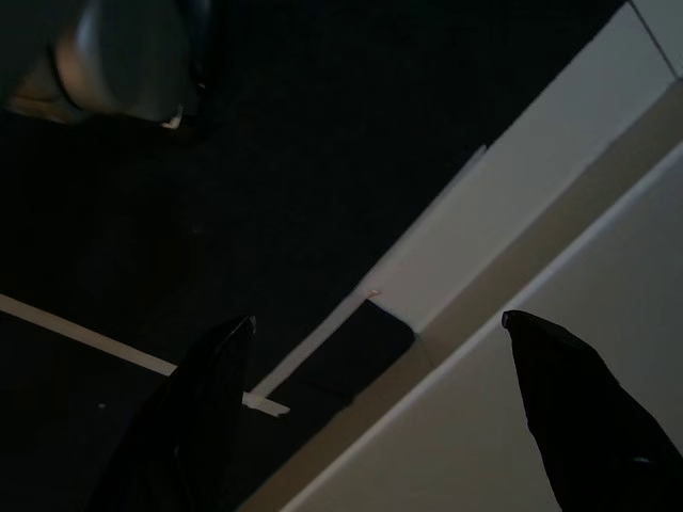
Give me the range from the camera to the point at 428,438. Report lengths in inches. Somewhere near 22 in.
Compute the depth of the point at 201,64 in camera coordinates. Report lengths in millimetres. Maybe 448 mm.
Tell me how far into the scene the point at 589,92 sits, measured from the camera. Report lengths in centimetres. It's 53 cm away.
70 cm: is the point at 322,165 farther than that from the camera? no
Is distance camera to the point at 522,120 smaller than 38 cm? no
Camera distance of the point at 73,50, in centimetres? It's roughly 24 cm from the lens.
